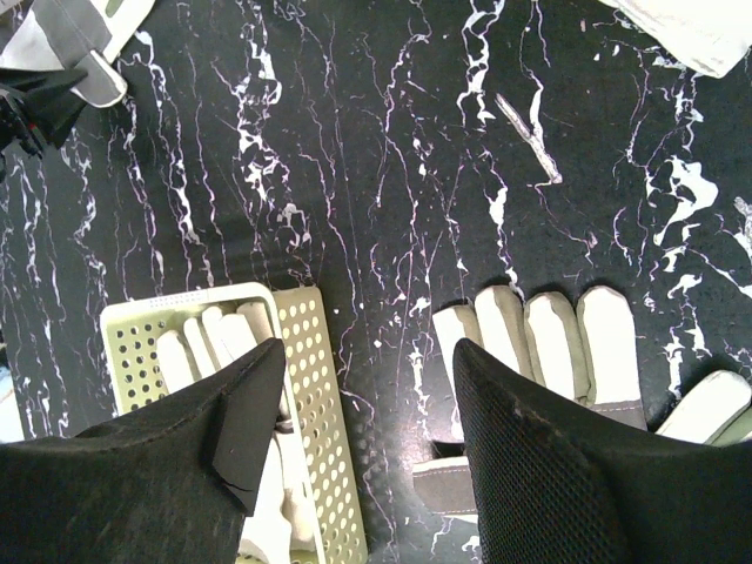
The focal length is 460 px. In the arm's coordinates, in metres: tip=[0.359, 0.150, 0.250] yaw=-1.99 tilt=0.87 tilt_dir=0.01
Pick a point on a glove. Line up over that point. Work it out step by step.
Glove: pixel (581, 355)
Going straight down, the gripper lands at: (502, 289)
Error right in the image ≈ 0.057 m
Error up in the image ≈ -0.046 m
Image right, in the arm's axes = (cos(yaw), sin(yaw)) = (cos(-1.99), sin(-1.99)) = (-0.407, -0.913)
Image up, in the arm's axes = (-sin(yaw), cos(yaw)) = (0.913, -0.407)
Move = error right × image right + error up × image up = 0.057 × (-0.407, -0.913) + (-0.046) × (0.913, -0.407) = (-0.065, -0.033) m
New position = tip + move = (0.359, 0.150) + (-0.065, -0.033) = (0.294, 0.117) m
Distance to move = √((-0.065)² + (-0.033)²) = 0.073 m
Lined up before moving (within 0.02 m)? 0.073 ≥ 0.02, so no
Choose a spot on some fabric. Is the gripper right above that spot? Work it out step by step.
Fabric: pixel (706, 34)
Going straight down, the gripper lands at: (502, 289)
Error right in the image ≈ 0.118 m
Error up in the image ≈ 0.161 m
Image right, in the arm's axes = (cos(yaw), sin(yaw)) = (cos(-1.99), sin(-1.99)) = (-0.407, -0.913)
Image up, in the arm's axes = (-sin(yaw), cos(yaw)) = (0.913, -0.407)
Move = error right × image right + error up × image up = 0.118 × (-0.407, -0.913) + 0.161 × (0.913, -0.407) = (0.099, -0.173) m
New position = tip + move = (0.359, 0.150) + (0.099, -0.173) = (0.458, -0.023) m
Distance to move = √(0.099² + (-0.173)²) = 0.199 m
Lined up (within 0.02 m)? 0.199 ≥ 0.02, so no
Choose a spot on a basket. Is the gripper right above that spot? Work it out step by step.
Basket: pixel (134, 326)
Going straight down, the gripper lands at: (502, 289)
Error right in the image ≈ -0.348 m
Error up in the image ≈ -0.050 m
Image right, in the arm's axes = (cos(yaw), sin(yaw)) = (cos(-1.99), sin(-1.99)) = (-0.407, -0.913)
Image up, in the arm's axes = (-sin(yaw), cos(yaw)) = (0.913, -0.407)
Move = error right × image right + error up × image up = -0.348 × (-0.407, -0.913) + (-0.050) × (0.913, -0.407) = (0.096, 0.338) m
New position = tip + move = (0.359, 0.150) + (0.096, 0.338) = (0.455, 0.488) m
Distance to move = √(0.096² + 0.338²) = 0.351 m
Lined up (within 0.02 m)? 0.351 ≥ 0.02, so no
